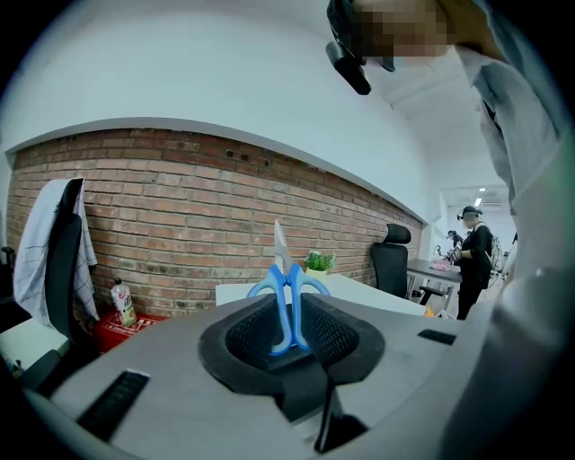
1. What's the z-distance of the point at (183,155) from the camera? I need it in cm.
Roughly 51.9 centimetres from the viewpoint.
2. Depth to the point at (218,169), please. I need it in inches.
Estimated at 23.6 inches.
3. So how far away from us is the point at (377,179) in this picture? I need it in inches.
Roughly 37.4 inches from the viewpoint.
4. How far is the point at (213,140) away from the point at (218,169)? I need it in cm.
~16.4 centimetres
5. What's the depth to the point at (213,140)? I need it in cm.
I'd estimate 57.3 centimetres.
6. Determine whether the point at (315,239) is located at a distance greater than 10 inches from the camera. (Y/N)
Y
